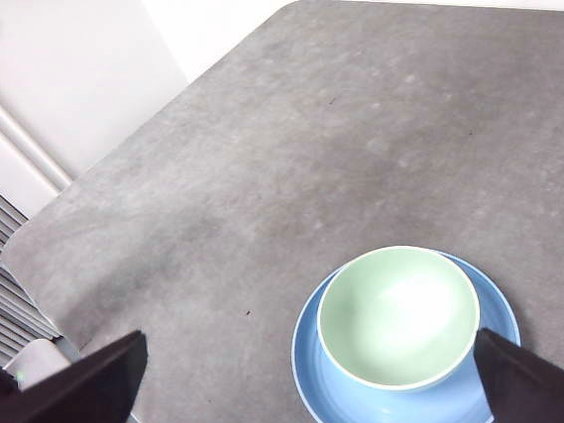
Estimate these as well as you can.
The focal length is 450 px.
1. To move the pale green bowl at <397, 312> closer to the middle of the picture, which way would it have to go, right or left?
left
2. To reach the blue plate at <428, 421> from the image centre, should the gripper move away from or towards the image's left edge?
away from
